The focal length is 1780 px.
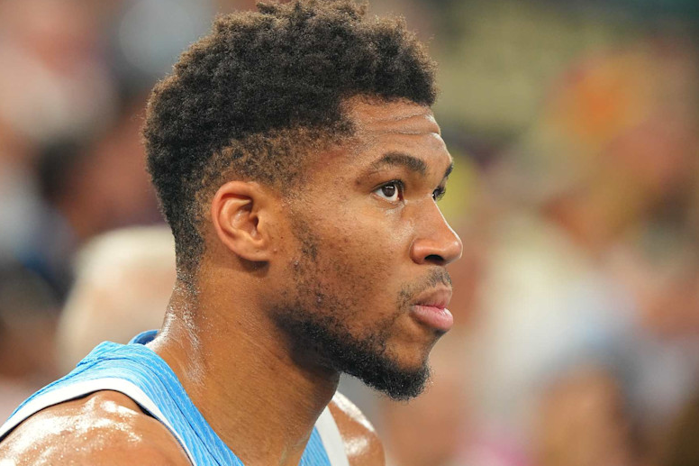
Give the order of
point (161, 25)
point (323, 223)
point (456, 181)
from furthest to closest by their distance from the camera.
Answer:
point (456, 181) > point (161, 25) > point (323, 223)

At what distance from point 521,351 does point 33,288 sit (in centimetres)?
336

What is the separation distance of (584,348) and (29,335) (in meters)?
3.84

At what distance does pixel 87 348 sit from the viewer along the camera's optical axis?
650cm

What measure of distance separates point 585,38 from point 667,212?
1.34 m

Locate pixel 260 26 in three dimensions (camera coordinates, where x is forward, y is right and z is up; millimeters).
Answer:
(4296, -214, 498)

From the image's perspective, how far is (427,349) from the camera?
4114 millimetres

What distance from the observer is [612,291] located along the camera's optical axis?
36.0ft

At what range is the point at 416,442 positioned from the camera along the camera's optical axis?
931 centimetres

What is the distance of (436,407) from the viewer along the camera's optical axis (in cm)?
948

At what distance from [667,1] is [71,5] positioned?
533cm

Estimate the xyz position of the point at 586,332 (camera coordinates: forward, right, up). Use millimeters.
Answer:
(10437, 1393, -581)

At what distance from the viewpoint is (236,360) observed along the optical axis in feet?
13.4

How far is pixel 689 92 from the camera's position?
491 inches

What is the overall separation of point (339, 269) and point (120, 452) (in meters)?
0.94

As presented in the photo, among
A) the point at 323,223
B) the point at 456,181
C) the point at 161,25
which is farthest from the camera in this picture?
the point at 456,181

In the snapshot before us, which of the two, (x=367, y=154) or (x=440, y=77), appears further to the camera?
(x=440, y=77)

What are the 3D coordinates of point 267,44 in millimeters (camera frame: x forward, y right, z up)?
(4218, -195, 446)

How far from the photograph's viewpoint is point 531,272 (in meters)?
10.7

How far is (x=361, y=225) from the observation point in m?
4.01

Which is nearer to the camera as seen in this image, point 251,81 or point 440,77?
point 251,81

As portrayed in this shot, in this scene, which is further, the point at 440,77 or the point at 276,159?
the point at 440,77

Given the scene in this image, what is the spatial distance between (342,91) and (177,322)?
0.68m
